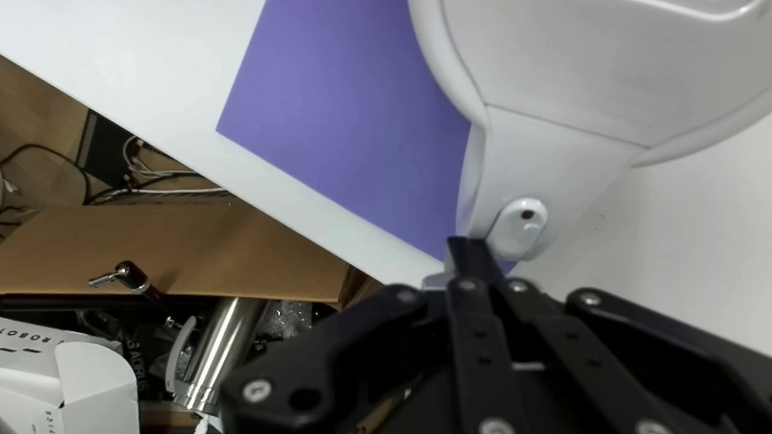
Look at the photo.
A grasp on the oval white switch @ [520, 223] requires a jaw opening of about 2 centimetres.
